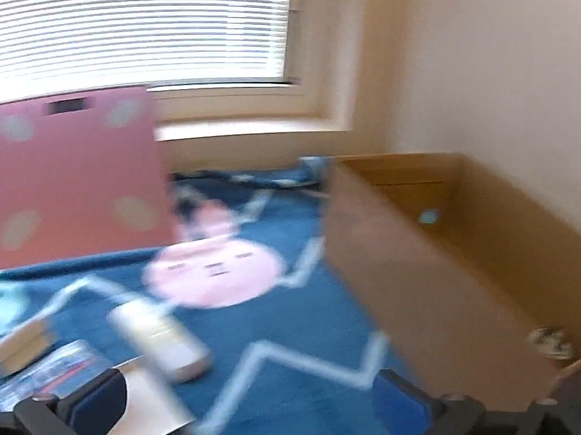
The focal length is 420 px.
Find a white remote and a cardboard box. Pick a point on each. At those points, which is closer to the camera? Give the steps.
White remote: pixel (160, 338), depth ≈ 37.2 cm
Cardboard box: pixel (474, 244), depth ≈ 51.7 cm
Depths: 37.2 < 51.7
Answer: white remote
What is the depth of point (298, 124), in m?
0.676
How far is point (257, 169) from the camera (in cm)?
65.4
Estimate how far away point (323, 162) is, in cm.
63.4
